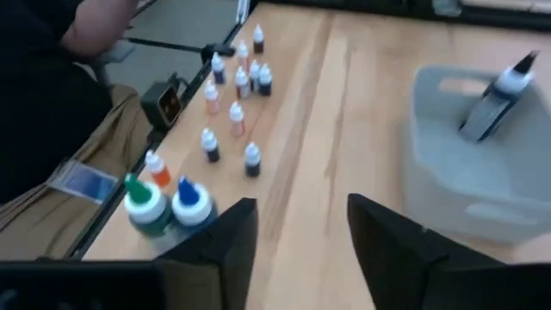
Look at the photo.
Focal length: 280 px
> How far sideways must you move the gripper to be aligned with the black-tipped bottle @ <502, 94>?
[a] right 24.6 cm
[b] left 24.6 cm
a
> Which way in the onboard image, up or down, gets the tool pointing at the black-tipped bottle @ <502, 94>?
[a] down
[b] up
b
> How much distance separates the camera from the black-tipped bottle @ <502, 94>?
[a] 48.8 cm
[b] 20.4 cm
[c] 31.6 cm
c
